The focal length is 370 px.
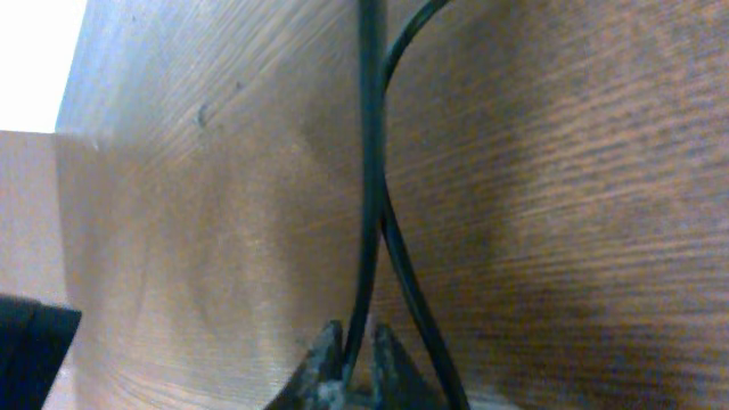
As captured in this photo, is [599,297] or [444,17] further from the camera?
[444,17]

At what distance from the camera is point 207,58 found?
0.189m

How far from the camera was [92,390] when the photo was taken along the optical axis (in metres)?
0.489

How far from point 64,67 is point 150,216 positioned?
0.409 m

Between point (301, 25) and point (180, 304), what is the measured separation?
186mm

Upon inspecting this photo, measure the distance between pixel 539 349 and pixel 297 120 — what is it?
0.340 ft

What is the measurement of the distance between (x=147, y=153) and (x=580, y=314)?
0.286 meters

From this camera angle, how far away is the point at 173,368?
24.8cm

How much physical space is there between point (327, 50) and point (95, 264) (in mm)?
458

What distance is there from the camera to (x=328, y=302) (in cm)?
12.7

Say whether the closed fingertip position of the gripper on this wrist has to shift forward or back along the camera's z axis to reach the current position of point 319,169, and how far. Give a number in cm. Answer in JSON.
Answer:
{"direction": "forward", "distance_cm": 3.3}

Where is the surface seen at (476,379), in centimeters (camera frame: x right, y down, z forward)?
(2.8, 4.2, 8.9)

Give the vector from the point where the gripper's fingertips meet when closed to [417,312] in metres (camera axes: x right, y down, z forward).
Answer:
(0.015, -0.006, 0.003)

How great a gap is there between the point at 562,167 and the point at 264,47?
0.406ft

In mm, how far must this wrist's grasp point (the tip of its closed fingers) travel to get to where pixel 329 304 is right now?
33

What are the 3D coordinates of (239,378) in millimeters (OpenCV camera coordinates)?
(-59, 85, 178)

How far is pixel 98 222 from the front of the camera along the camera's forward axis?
1.347 ft

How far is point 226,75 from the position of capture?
17.5 cm

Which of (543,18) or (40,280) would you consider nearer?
(543,18)

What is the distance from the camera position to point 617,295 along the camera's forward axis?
6.8 cm

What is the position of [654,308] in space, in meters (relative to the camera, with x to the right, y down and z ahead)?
(0.051, 0.018, 0.064)

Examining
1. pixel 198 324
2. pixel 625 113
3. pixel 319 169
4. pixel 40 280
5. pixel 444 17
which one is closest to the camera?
pixel 625 113

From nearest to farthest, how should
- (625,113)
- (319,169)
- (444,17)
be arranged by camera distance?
(625,113), (444,17), (319,169)

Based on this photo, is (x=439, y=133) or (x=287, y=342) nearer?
(x=439, y=133)

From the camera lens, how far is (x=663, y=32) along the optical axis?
62 mm

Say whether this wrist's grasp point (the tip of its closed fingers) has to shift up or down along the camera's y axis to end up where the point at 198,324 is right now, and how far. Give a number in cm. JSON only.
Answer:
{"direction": "down", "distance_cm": 3.4}

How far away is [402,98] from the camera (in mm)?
101
